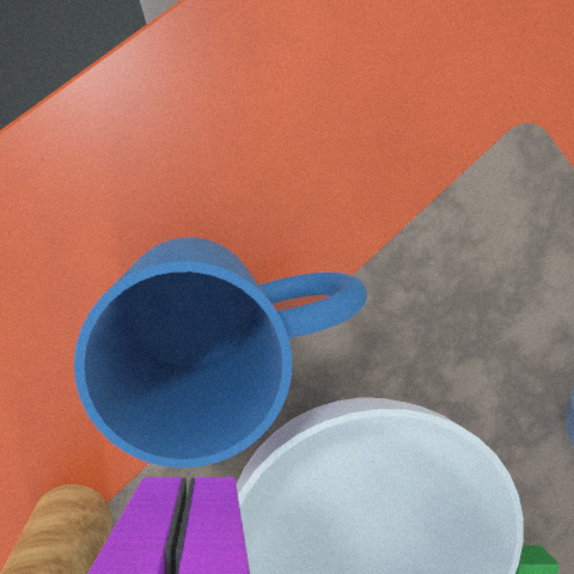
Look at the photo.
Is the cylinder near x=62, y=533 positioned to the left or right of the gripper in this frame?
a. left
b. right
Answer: a. left
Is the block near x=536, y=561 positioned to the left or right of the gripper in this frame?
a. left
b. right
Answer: b. right
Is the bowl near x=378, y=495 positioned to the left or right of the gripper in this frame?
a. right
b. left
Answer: a. right
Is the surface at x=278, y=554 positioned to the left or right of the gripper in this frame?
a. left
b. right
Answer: b. right
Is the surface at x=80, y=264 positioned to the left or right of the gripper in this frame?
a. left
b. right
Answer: a. left
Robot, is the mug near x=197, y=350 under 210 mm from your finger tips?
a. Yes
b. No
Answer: a. Yes
